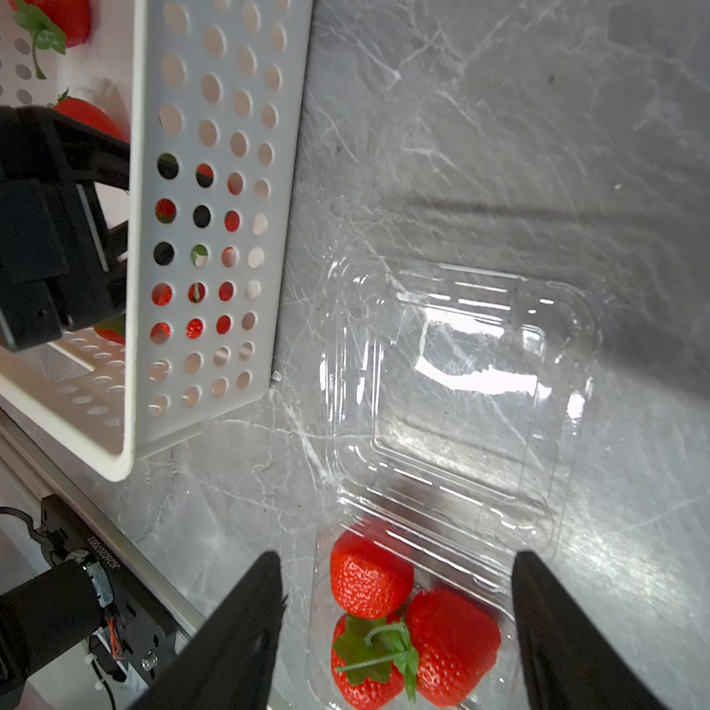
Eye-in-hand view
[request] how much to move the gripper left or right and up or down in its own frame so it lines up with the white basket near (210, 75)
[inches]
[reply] Shift 2.9 inches to the left and 4.2 inches up.
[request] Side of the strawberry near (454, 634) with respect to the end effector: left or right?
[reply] Right, I think.
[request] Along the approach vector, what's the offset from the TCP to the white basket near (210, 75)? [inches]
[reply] It's 4.5 inches.
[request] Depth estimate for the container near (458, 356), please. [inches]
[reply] That's 6.8 inches.
